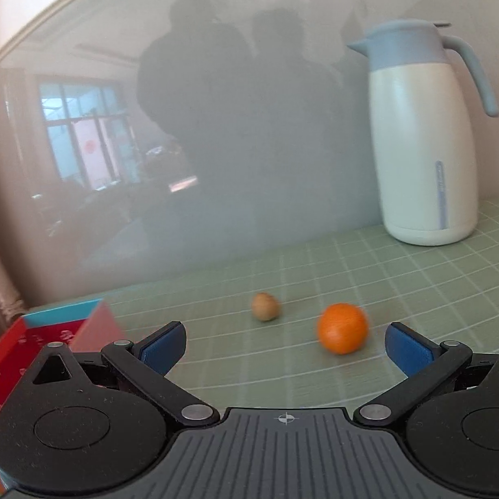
What's the grasp width for the small brown fruit at pixel x=265, y=306? Report lengths in metres. Answer in JSON.
Answer: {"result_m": 0.028}
Which is closest to the camera between the cream thermos jug at pixel x=425, y=141 and the green grid mat at pixel x=469, y=295? Answer in JSON.
Answer: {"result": "green grid mat"}
Which is at a greater distance from the camera, the orange at pixel x=343, y=328 or the small brown fruit at pixel x=265, y=306? Answer in JSON.
Answer: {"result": "small brown fruit"}
